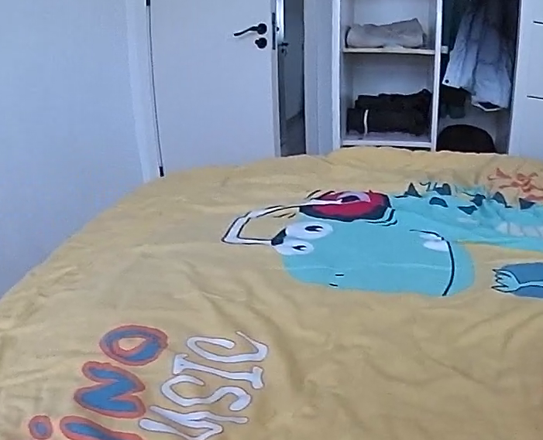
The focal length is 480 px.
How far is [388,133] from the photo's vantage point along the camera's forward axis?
1.893m

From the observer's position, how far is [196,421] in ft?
1.544

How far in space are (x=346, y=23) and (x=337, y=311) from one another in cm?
149.3

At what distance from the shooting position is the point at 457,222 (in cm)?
90.8

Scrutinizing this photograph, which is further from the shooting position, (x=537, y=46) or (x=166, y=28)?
(x=166, y=28)

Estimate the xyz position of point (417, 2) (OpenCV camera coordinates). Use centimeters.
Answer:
(59.2, -104.2, 197.7)

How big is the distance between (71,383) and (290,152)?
1797 mm

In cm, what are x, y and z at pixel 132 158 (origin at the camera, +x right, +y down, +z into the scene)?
(-77.6, -36.8, 258.1)

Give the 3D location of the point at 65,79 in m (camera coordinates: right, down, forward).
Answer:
(-0.973, -0.699, 2.019)

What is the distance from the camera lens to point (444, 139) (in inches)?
83.81

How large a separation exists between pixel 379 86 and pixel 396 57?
15.5cm

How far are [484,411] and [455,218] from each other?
0.552m

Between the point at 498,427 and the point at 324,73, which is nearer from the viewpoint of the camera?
the point at 498,427

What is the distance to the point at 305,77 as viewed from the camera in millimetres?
2305

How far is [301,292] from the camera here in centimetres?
70.7

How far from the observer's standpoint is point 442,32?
1676mm

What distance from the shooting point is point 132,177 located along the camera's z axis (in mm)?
2591

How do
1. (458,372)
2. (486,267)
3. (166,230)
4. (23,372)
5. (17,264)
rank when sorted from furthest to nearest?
(17,264) > (166,230) > (486,267) > (23,372) > (458,372)

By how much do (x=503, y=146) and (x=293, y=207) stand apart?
1163 mm

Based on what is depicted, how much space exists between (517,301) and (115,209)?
3.432 feet

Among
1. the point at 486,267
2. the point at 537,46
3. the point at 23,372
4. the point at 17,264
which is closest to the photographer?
the point at 23,372

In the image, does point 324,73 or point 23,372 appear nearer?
point 23,372

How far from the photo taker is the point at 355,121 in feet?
6.355
